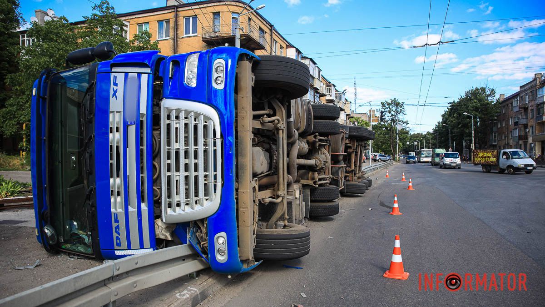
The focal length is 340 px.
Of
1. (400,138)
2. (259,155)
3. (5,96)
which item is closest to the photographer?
(259,155)

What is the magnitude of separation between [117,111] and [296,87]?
6.67ft

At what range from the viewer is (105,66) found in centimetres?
358

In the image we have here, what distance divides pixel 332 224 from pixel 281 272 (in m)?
3.51

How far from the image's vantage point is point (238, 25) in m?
13.3

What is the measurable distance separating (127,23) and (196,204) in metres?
32.5

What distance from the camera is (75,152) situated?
3723mm

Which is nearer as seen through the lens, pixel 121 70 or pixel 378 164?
pixel 121 70

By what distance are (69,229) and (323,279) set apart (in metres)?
3.01

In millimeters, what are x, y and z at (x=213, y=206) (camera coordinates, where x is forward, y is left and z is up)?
(3396, 584, -524)

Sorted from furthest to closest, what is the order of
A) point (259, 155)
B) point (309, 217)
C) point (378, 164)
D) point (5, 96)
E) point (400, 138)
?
point (400, 138) → point (378, 164) → point (5, 96) → point (309, 217) → point (259, 155)

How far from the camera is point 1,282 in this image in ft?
12.4

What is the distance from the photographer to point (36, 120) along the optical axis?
383 centimetres

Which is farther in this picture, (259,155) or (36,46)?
(36,46)

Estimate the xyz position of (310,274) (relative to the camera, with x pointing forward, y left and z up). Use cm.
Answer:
(441, -49, -155)

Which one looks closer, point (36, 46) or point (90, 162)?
point (90, 162)

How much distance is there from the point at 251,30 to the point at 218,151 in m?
28.2

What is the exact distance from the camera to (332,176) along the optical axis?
8.49 meters

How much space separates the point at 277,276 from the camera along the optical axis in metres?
4.31

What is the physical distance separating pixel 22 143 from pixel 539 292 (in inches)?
1006

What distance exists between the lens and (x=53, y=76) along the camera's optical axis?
12.5 feet

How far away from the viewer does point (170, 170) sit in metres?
3.45

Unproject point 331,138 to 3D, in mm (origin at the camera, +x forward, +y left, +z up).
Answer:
(9602, -1652, 418)
